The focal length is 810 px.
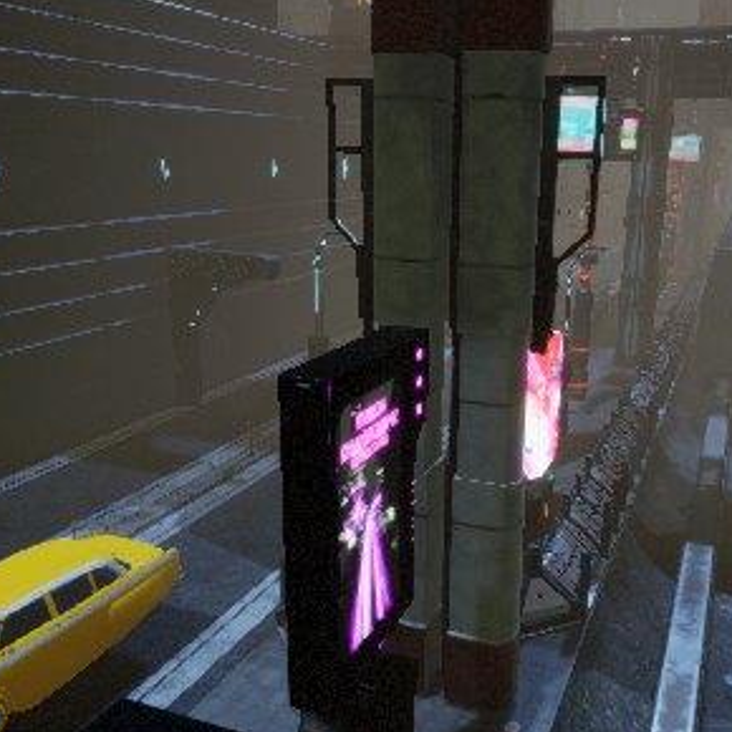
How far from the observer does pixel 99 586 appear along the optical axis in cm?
1265

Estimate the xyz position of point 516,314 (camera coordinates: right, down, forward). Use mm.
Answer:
(1954, -650, 10129)

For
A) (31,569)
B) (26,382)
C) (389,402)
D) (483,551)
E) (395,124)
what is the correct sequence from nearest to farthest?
1. (389,402)
2. (395,124)
3. (483,551)
4. (31,569)
5. (26,382)

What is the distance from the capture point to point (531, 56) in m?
9.37

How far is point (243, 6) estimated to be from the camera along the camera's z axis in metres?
28.3

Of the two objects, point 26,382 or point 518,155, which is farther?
point 26,382

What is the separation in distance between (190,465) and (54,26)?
1128cm

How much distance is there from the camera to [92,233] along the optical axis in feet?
74.0

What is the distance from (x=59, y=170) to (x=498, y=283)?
50.5 feet

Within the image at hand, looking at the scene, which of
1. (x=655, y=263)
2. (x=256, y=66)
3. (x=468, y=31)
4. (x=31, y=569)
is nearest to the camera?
(x=468, y=31)

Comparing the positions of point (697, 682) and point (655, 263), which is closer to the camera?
point (697, 682)

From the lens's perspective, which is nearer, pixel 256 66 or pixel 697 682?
pixel 697 682

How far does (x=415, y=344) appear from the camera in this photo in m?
8.61

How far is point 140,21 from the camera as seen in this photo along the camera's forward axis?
23317 millimetres

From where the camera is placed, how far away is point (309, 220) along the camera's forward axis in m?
32.6

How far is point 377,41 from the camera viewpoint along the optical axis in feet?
33.0

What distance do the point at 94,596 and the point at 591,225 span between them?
8.70 metres

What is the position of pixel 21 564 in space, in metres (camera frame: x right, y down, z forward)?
(-4.82, 2.84, 12.09)

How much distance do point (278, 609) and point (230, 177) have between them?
17.9 metres

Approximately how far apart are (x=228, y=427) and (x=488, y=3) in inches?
671

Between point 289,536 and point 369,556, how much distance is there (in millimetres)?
1218

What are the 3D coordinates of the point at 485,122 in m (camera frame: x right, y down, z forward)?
(1.49, -2.93, 9.70)

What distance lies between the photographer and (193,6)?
25.8m
